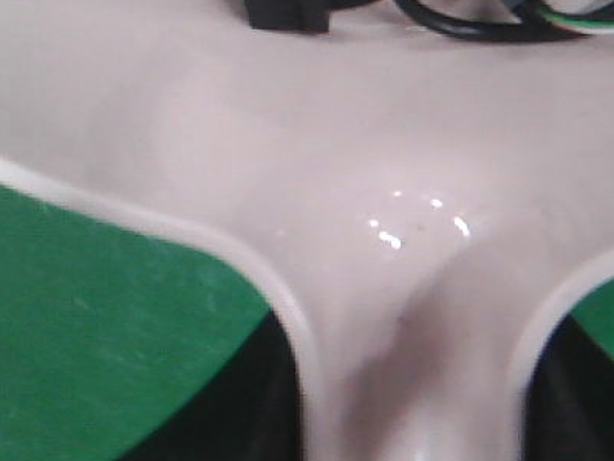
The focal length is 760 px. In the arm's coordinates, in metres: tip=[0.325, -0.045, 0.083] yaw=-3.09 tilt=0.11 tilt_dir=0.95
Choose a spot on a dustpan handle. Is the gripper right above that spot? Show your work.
Dustpan handle: pixel (407, 424)
Going straight down, the gripper lands at: (413, 331)
Offset right in the image ≈ 0.000 m
Offset up in the image ≈ 0.006 m, ignoring height (the point only appears below the landing spot because of the viewpoint)
Image right, in the arm's axes = (cos(yaw), sin(yaw)) = (cos(-3.09), sin(-3.09)) = (-0.999, -0.052)
Image up, in the arm's axes = (-sin(yaw), cos(yaw)) = (0.052, -0.999)
Move = offset right × image right + offset up × image up = 0.000 × (-0.999, -0.052) + 0.006 × (0.052, -0.999) = (0.000, -0.006) m
Goal = tip + move = (0.325, -0.045) + (0.000, -0.006) = (0.325, -0.051) m
Distance to move = √(0.000² + (-0.006)²) = 0.006 m
Lined up (within 0.02 m)? 0.006 < 0.02, so yes
